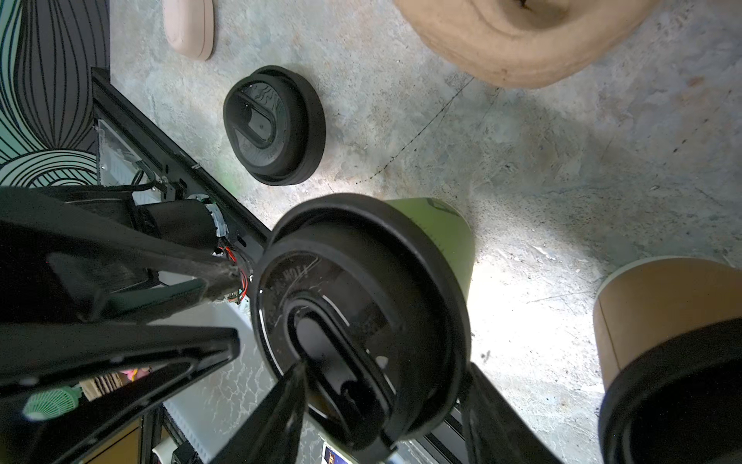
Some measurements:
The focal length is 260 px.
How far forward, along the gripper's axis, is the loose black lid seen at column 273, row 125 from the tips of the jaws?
152 millimetres
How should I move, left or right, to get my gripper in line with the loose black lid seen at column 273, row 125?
left
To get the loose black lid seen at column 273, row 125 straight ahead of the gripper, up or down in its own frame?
up
